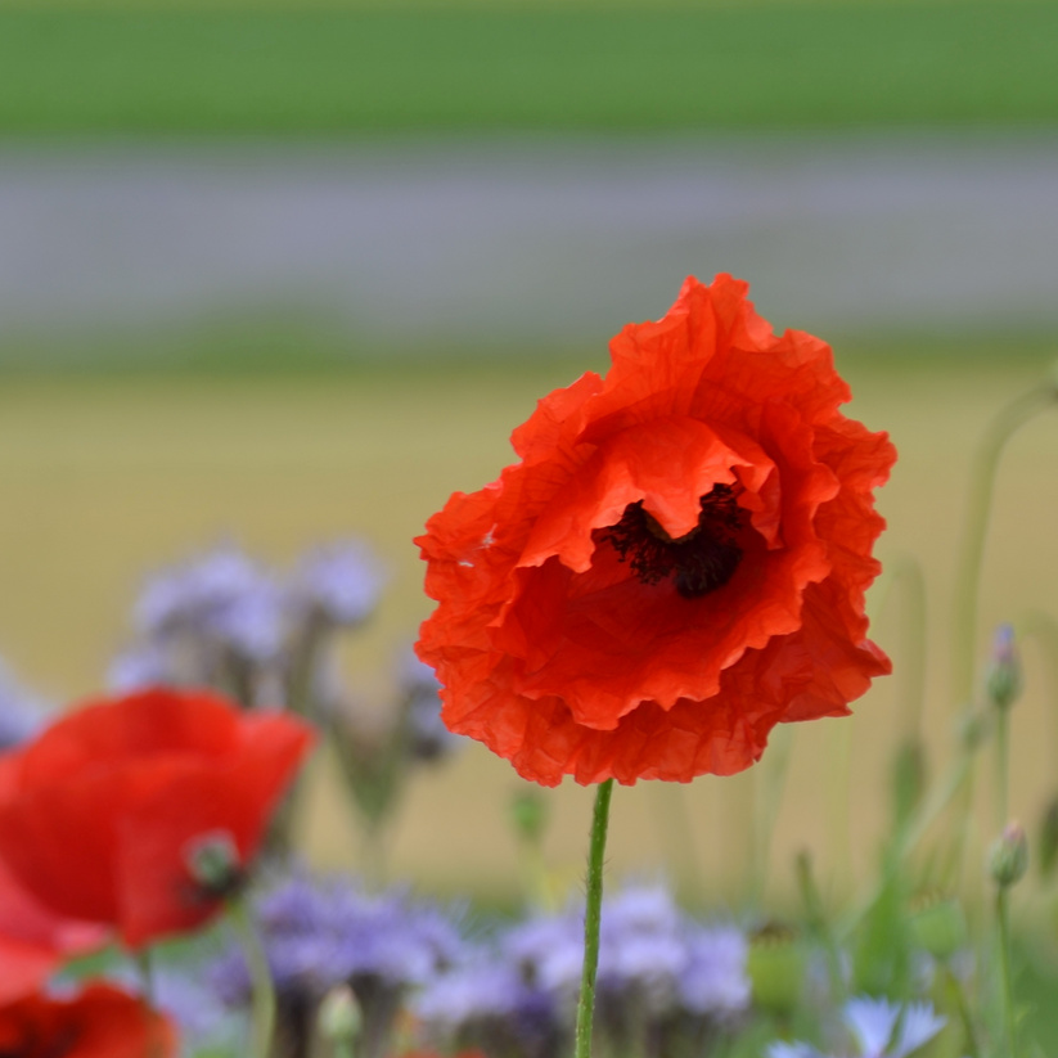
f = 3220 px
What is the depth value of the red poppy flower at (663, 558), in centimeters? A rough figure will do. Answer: That's 47 centimeters.
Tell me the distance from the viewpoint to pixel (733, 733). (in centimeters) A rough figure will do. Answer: That's 44 centimeters.
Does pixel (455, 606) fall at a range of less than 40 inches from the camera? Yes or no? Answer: yes
